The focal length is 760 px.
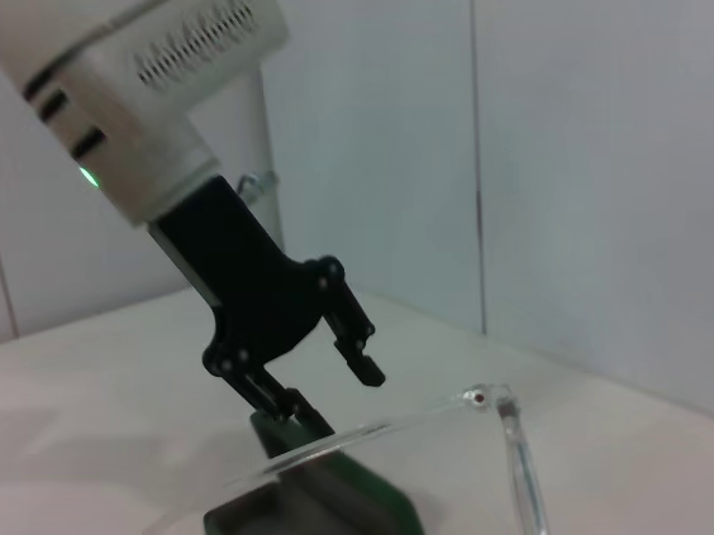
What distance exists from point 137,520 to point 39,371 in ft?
1.048

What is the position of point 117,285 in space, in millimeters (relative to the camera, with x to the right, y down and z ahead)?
(-319, 24, 1020)

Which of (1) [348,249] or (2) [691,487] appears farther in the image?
(1) [348,249]

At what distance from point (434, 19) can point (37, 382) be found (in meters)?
0.538

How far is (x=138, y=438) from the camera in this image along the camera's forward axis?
2.202 feet

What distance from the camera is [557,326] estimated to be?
0.726 metres

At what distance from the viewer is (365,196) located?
890 mm

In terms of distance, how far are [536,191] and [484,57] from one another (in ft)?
0.426

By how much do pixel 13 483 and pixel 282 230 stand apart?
530 mm

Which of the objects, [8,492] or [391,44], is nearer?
[8,492]

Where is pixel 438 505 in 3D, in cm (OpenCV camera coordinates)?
(5.9, 17.2, 55.5)

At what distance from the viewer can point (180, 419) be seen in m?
0.698

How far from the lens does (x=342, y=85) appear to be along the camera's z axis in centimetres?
86.7

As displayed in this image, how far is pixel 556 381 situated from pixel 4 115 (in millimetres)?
680

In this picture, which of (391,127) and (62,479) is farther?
(391,127)

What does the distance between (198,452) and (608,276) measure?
38.0 cm

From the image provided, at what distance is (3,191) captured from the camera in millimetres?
913

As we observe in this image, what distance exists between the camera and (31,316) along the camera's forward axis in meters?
0.971

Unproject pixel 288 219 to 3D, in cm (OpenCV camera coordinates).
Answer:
(-9.3, -6.5, 103.5)

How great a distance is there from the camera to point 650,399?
68.3 centimetres

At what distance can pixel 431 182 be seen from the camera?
79.9 cm
